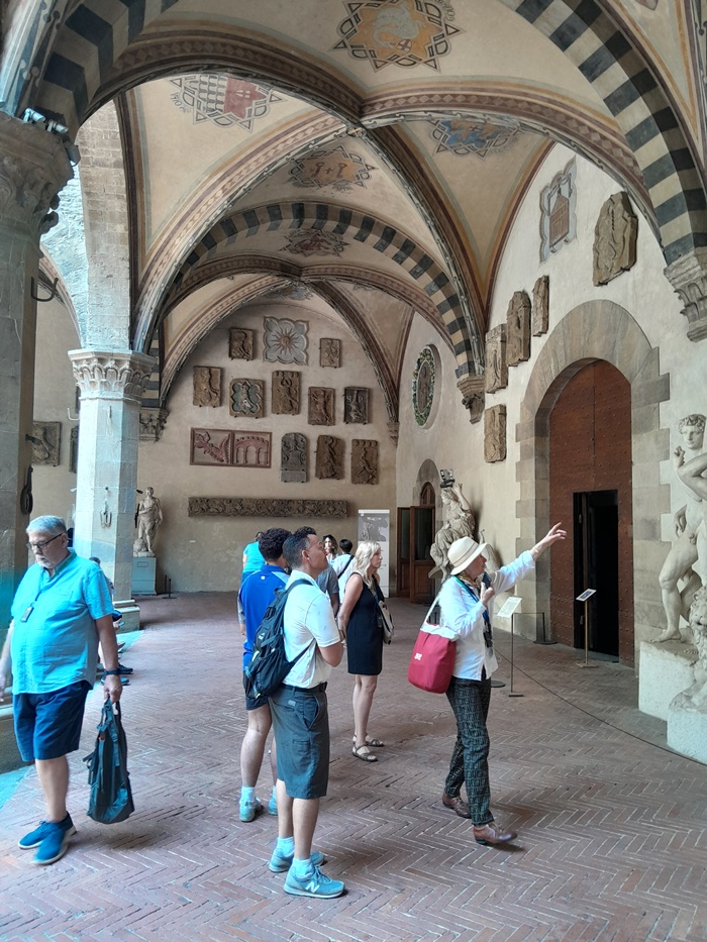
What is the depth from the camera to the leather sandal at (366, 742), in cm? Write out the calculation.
Edges: (352, 748), (384, 745)
Actual span across the view: about 25.8 cm
Span in the image = sqrt((384 - 352)^2 + (748 - 745)^2) = 32 px
Focal length: about 710 px
Distance = focal length * actual span / span in the image = 710 * 25.8 / 32 = 572.4 cm
